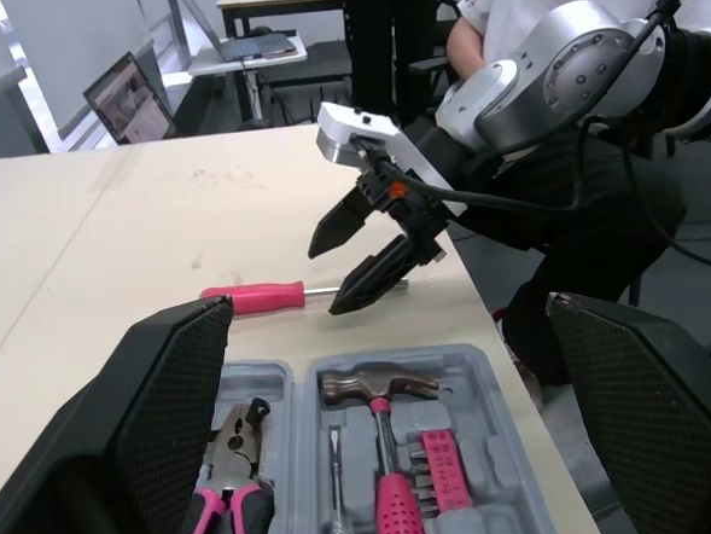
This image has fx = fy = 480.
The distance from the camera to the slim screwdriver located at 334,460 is 27 centimeters.
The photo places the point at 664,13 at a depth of 26 centimeters.
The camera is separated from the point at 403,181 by 28 centimeters.
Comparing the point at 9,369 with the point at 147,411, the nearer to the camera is the point at 147,411.
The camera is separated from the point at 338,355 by 33 centimeters.
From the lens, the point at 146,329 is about 8 centimeters away.
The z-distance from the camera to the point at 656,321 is 7 centimeters.
